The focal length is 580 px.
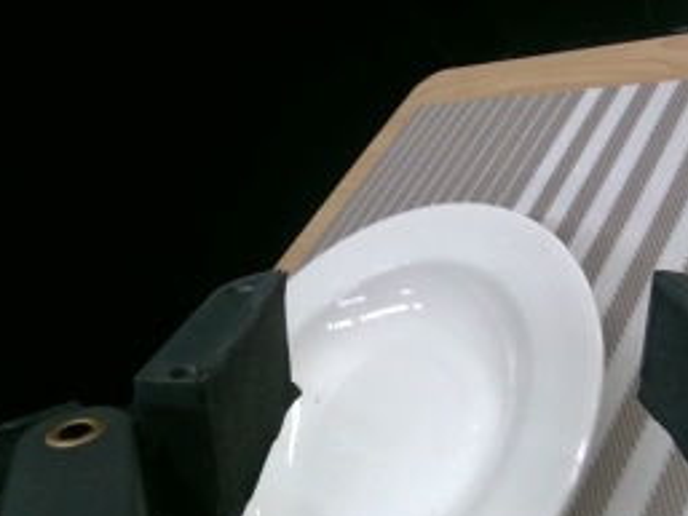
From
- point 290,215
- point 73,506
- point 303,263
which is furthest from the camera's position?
point 290,215

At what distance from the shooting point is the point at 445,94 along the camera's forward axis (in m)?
0.440

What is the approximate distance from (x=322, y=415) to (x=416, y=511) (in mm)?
76

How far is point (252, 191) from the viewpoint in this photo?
3.535 feet

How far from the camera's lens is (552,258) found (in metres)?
0.219

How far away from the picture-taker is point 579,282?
7.97 inches

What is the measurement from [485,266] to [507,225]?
2.0 centimetres

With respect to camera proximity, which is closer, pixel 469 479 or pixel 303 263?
pixel 469 479

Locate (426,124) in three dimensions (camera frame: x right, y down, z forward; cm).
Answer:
(6.2, -9.9, 42.8)

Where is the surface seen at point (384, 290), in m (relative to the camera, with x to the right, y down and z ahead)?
(0.021, 0.016, 0.296)

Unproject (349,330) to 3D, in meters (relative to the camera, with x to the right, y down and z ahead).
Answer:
(0.004, 0.037, 0.303)

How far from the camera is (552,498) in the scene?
0.526 feet

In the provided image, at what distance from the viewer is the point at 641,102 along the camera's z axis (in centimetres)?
29.6

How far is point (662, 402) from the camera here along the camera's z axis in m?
0.088

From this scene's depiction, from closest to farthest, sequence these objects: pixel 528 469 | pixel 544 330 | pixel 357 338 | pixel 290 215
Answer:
pixel 528 469, pixel 544 330, pixel 357 338, pixel 290 215

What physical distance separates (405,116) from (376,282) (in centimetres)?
20.4

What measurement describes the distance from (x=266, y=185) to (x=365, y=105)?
270 millimetres

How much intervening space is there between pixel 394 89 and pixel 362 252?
3.205 ft

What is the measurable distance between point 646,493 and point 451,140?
0.880 ft

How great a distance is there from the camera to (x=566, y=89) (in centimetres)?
34.7

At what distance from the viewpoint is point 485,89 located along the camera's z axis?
40.9 centimetres

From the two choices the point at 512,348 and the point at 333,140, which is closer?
the point at 512,348

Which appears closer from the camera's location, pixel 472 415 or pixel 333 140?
pixel 472 415
